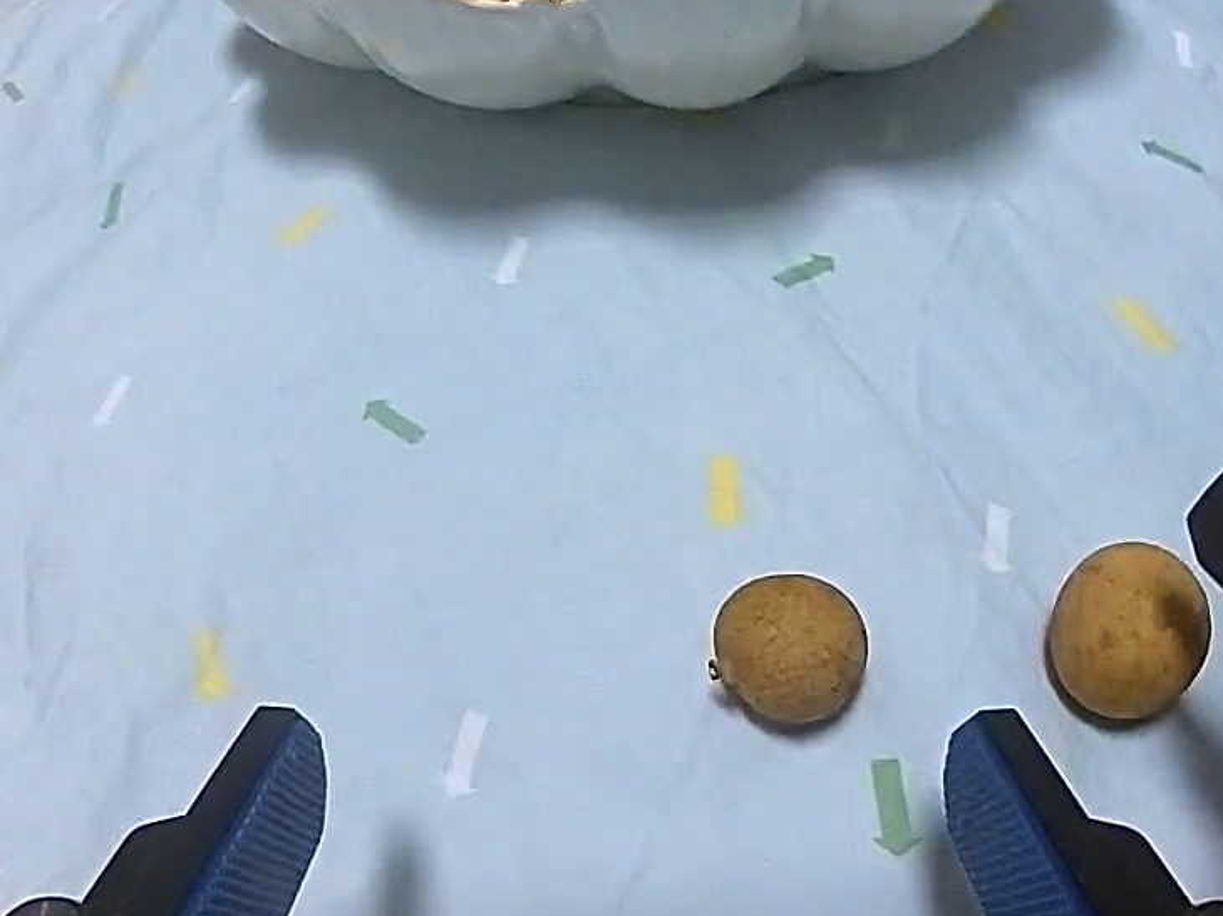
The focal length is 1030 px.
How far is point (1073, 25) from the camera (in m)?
0.248
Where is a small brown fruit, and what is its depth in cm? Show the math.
Location: (788, 648)
Edge pixels: (712, 651), (866, 651)
Size in the image = 866 − 712 = 154 px
Real size ≈ 2.2 cm
Depth = focal length × real size ÷ size in the image = 1030 × 2.2 ÷ 154 = 14.7 cm
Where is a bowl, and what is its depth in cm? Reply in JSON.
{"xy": [704, 22], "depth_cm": 18.0}
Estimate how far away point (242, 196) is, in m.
0.241
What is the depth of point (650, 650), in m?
0.163
